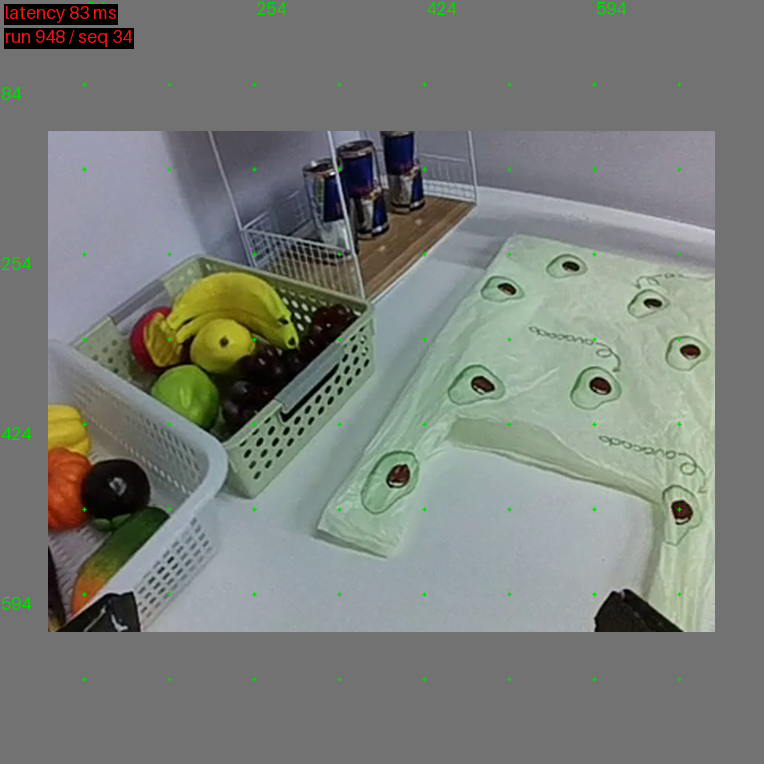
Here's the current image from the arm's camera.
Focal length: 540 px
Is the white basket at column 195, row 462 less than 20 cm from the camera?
no
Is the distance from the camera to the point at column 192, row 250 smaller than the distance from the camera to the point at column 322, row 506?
no
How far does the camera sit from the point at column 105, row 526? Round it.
41 cm
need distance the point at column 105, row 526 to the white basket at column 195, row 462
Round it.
12 cm
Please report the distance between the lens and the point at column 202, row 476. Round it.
39 cm
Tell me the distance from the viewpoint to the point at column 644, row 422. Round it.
45 cm
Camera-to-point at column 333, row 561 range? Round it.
41 cm
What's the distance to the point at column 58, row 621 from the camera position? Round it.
34 cm
